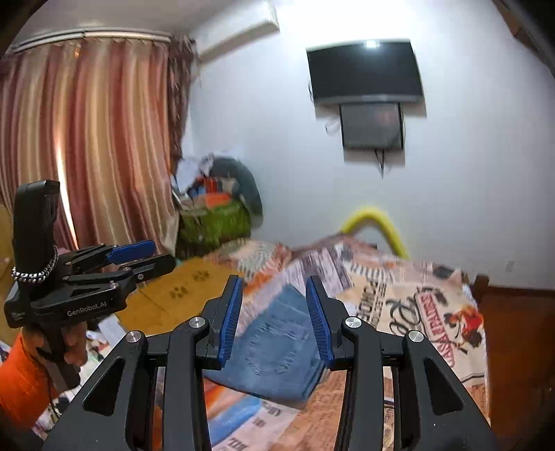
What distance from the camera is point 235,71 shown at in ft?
4.84

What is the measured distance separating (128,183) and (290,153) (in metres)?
1.29

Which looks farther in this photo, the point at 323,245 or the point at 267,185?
the point at 267,185

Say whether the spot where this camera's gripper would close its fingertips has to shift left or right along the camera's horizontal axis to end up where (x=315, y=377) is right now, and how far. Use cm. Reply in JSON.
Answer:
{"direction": "right", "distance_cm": 7.5}

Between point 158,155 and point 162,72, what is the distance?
2.946ft

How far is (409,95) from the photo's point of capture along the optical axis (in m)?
0.88

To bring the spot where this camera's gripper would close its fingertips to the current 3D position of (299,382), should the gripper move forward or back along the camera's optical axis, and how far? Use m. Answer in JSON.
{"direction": "forward", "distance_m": 0.168}

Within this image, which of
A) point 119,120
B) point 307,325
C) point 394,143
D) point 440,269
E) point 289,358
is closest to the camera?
point 289,358

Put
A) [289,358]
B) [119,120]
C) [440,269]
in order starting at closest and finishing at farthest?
[289,358], [440,269], [119,120]

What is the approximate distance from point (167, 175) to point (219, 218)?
65.9 centimetres

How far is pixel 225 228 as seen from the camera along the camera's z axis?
163.6 cm

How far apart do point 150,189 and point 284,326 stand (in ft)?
5.23

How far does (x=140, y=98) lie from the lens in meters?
1.31

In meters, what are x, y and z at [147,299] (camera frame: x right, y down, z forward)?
(-0.492, 0.273, 0.706)

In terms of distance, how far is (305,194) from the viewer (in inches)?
62.08

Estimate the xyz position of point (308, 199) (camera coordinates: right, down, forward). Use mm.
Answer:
(273, -233, 1577)

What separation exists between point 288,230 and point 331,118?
3.127ft

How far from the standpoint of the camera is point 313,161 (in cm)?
145.2

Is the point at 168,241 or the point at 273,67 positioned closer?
the point at 273,67

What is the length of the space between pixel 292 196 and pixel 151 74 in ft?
5.82

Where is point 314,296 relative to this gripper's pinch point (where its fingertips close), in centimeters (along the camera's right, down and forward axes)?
(1.9, -0.5, -3.1)

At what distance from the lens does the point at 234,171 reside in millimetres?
1621

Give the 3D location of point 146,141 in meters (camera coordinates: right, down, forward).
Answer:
(-1.045, -0.739, 1.443)

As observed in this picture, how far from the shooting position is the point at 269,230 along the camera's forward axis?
187.0 centimetres

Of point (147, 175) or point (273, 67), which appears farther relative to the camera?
point (147, 175)

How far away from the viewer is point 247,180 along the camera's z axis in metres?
1.64

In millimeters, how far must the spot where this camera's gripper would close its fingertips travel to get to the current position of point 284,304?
403
